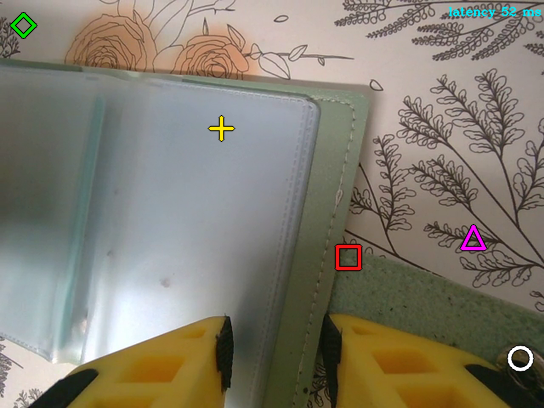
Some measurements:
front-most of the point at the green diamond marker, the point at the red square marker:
The point at the red square marker.
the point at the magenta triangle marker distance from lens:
8 cm.
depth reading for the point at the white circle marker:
8 cm.
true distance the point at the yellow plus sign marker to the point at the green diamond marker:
10 cm.
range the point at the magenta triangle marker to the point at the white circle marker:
3 cm.
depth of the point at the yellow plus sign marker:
10 cm.
